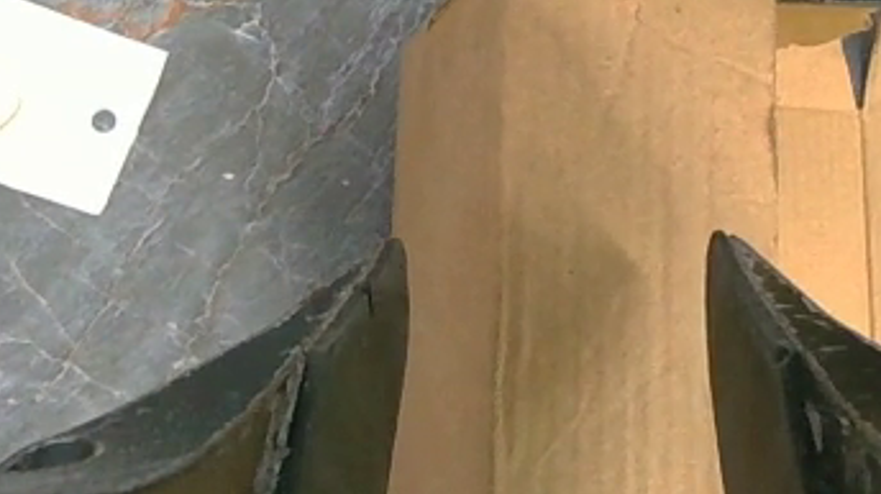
- If the image centre were the origin and the x-axis pointed left, would the white card at (x=78, y=83)'s x value be positive or negative? Format: JSON
- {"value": "positive"}
- If a left-to-right scan line sweeps across the photo, does it pass the gripper before or after the white card at (x=78, y=83)? Format: JSON
- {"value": "after"}
